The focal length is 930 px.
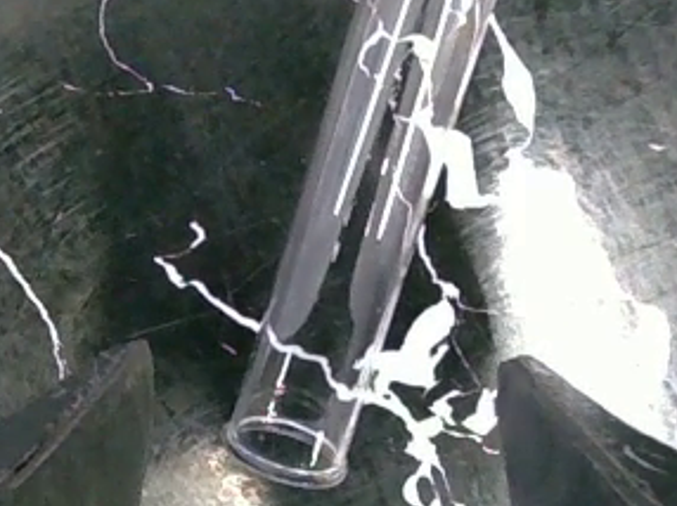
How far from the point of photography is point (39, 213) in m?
0.157

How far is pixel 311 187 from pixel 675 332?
0.069 m

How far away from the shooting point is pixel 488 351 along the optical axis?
16.3 cm

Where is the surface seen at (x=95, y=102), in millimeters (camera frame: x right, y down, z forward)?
(-40, -25, 154)

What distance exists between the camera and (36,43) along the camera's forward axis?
15.2 cm

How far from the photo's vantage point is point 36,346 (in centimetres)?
16.2

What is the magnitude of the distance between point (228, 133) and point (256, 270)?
24 millimetres

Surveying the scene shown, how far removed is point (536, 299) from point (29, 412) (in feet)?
0.289

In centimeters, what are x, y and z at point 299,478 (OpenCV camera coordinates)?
(-0.7, 4.1, 16.7)

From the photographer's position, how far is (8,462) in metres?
0.094

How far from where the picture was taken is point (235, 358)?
0.163 metres

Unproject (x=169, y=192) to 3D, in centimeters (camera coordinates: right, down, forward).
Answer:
(-2.9, -1.0, 15.7)

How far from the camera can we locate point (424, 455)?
0.167 m

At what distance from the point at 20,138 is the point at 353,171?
0.185 feet

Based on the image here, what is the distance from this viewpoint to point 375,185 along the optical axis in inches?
6.16

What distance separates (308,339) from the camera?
16.2cm

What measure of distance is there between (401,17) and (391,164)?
2.4cm

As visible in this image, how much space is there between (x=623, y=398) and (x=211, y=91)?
0.296 feet
